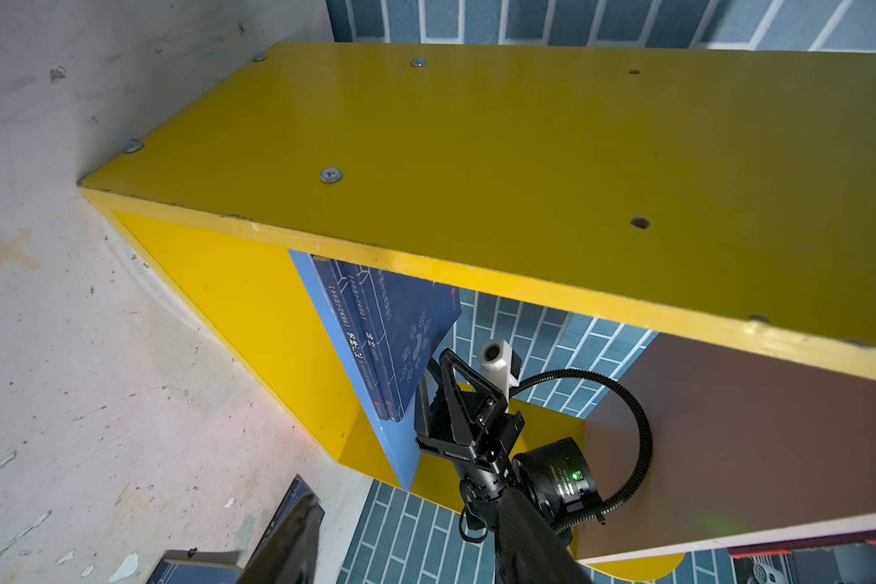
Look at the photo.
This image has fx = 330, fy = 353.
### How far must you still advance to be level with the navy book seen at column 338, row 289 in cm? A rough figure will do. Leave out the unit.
9

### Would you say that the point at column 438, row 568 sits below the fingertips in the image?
yes

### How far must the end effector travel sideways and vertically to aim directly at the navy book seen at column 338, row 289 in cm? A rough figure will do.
left 4, up 2

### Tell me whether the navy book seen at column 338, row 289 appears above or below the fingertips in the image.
above

